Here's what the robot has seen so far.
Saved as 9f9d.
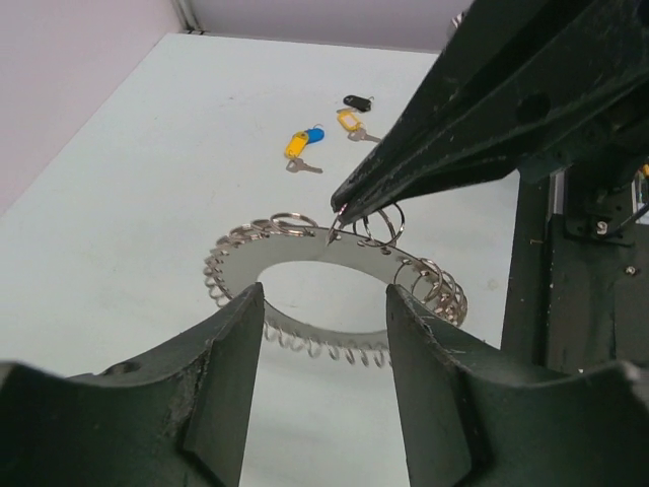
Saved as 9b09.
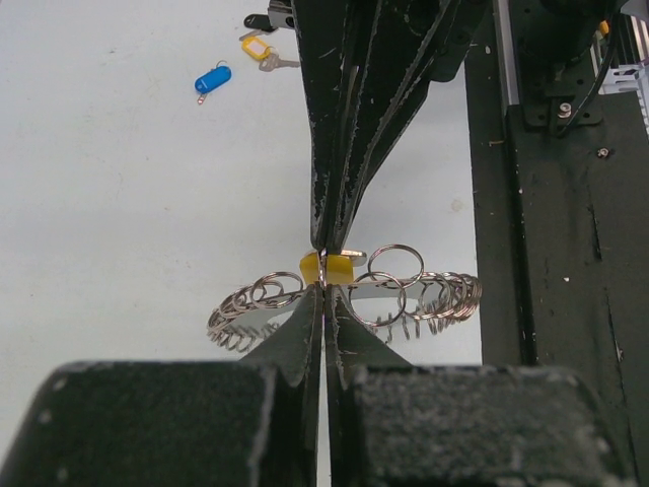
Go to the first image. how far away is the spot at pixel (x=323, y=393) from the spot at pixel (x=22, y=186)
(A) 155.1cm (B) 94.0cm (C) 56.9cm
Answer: C
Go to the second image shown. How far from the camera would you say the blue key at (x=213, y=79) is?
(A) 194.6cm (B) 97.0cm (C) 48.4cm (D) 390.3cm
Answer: C
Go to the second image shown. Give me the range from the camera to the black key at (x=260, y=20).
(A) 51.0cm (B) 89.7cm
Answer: A
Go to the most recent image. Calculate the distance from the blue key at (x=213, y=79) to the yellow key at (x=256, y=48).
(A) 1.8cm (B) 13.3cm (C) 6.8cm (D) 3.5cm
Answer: C
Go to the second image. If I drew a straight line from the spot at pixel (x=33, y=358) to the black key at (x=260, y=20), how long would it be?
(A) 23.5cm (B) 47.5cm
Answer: B
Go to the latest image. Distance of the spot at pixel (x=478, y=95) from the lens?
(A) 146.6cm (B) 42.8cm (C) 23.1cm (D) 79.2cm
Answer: B
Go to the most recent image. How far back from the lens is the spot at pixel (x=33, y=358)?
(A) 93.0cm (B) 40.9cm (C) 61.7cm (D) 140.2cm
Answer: B
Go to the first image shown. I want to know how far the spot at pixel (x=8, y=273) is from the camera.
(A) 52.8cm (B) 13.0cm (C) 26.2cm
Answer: A
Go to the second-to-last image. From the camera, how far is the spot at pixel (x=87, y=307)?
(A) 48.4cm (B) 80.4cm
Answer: A
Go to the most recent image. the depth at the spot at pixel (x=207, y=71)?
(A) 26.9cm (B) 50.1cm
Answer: B
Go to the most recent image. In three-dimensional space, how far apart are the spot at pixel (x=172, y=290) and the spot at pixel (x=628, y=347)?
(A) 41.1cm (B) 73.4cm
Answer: A
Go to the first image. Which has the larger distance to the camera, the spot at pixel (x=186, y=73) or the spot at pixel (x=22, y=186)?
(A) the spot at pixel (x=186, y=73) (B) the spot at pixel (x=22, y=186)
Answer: A
